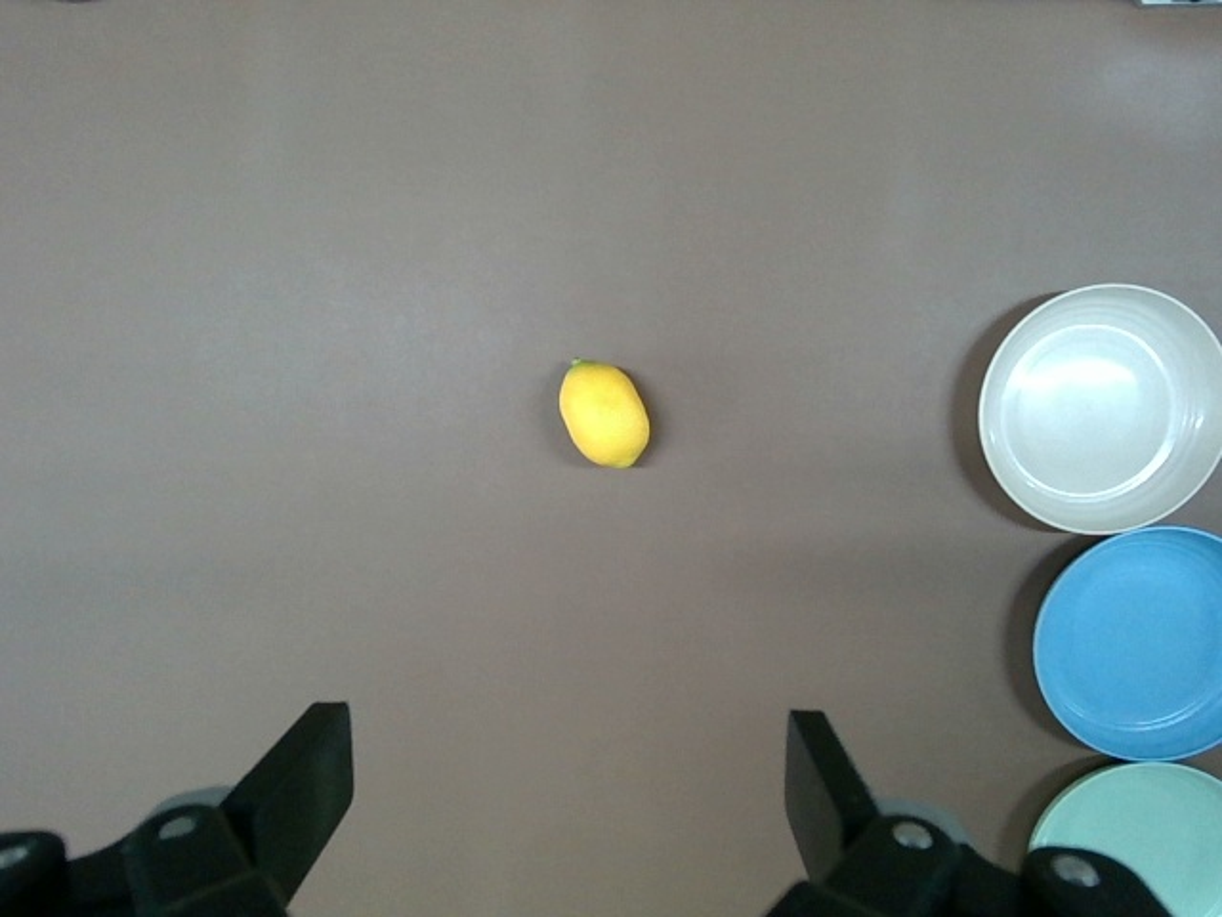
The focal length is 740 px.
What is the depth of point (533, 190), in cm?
60.2
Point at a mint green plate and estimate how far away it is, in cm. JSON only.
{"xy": [1152, 812], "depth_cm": 62.3}
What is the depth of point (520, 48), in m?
0.592
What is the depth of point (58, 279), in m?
0.620
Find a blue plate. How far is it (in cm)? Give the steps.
Position in the image: (1131, 616)
Opposite edges: (1128, 533), (1128, 759)
Size in the image = 759 - 533 = 226 px
Actual size: about 19.1 cm
Distance from the camera = focal length * actual size / size in the image = 740 * 19.1 / 226 = 62.5 cm
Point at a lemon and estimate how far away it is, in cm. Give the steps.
Position in the image: (604, 415)
Opposite edges: (604, 363), (604, 465)
Size in the image = 465 - 363 = 102 px
Actual size: about 7.8 cm
Distance from the camera = focal length * actual size / size in the image = 740 * 7.8 / 102 = 56.6 cm
